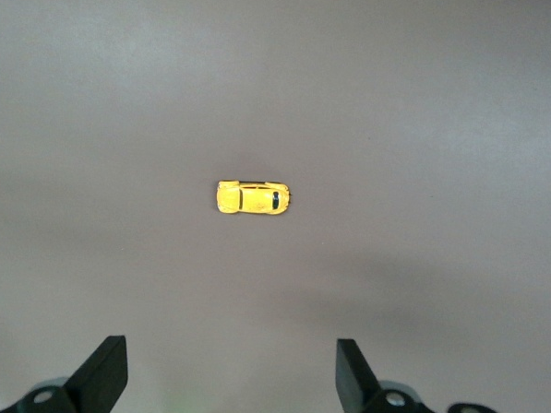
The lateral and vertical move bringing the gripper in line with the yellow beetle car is 0.030 m to the right and 0.044 m up.
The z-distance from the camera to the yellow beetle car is 0.508 m.
